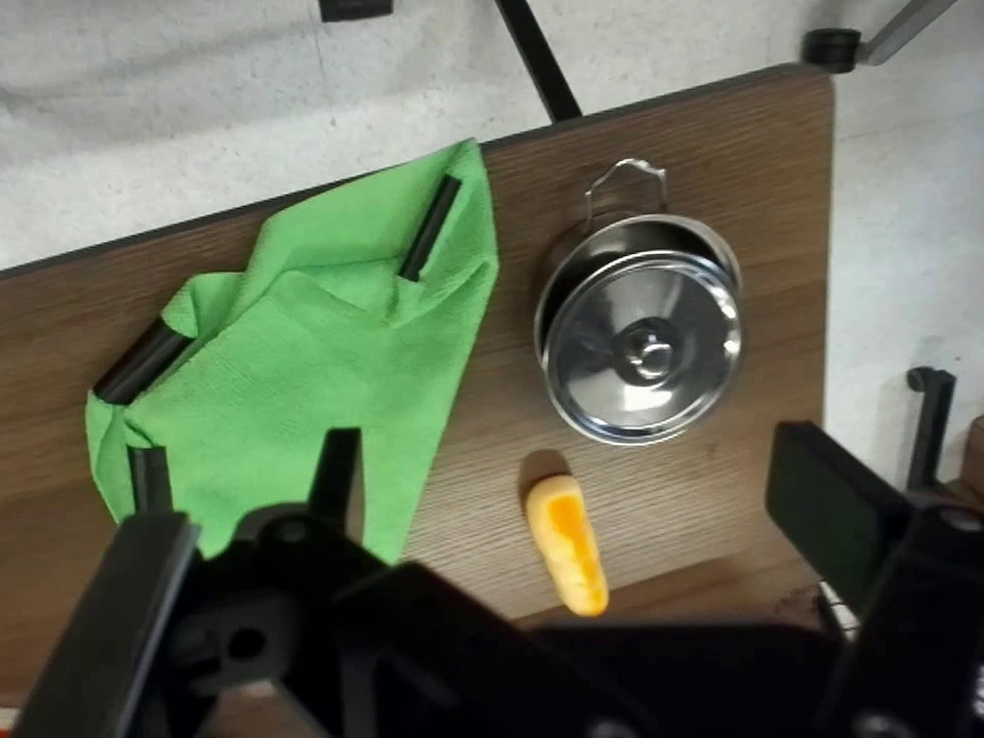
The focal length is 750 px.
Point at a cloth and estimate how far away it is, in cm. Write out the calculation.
Location: (331, 341)
Endpoints: (178, 293), (457, 388)
Size in the image = sqrt((457 - 178)^2 + (388 - 293)^2) = 295 px
True size ≈ 13.3 cm
Depth = focal length * true size / size in the image = 750 * 13.3 / 295 = 33.8 cm
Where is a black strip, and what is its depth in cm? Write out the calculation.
Location: (158, 346)
Endpoints: (106, 402), (173, 330)
Size in the image = sqrt((173 - 106)^2 + (402 - 330)^2) = 98 px
True size ≈ 4.6 cm
Depth = focal length * true size / size in the image = 750 * 4.6 / 98 = 35.2 cm
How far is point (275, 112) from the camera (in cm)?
90.3
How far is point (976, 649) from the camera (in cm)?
7.8
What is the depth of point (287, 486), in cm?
37.8
